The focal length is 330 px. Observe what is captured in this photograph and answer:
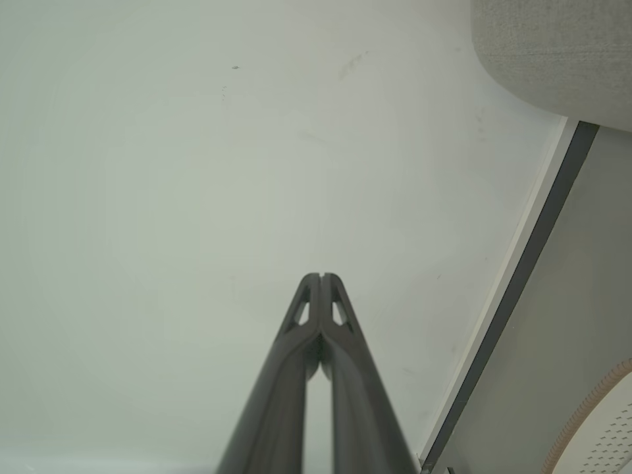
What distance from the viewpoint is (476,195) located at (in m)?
0.57

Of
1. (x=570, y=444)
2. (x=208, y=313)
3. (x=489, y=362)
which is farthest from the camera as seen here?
(x=489, y=362)

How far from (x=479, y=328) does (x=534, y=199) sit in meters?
0.30

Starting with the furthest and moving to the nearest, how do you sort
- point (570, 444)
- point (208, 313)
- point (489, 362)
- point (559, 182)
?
1. point (489, 362)
2. point (208, 313)
3. point (559, 182)
4. point (570, 444)

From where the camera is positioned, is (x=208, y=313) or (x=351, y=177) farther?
(x=208, y=313)

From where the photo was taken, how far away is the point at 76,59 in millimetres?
465

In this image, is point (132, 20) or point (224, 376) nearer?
point (132, 20)

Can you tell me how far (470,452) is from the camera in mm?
790

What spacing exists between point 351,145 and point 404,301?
0.34m

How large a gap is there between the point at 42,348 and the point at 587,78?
3.226 ft

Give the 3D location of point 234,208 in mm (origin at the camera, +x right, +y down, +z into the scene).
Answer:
(-141, -49, 566)

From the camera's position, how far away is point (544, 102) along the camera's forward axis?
11.90 inches

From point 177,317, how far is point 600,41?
72.0 cm

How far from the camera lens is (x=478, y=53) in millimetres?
350

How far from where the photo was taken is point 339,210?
0.57 metres

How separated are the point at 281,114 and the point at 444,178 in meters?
0.29

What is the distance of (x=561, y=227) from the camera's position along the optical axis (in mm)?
590

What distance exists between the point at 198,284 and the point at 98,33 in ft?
1.36

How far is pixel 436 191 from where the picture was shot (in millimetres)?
561

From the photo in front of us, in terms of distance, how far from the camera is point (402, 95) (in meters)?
0.50

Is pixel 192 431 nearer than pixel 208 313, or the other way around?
pixel 208 313

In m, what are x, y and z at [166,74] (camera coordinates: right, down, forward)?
(-0.215, -0.233, 0.478)

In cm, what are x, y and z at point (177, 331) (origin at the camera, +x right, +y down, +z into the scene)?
(-29.6, 20.1, 67.6)
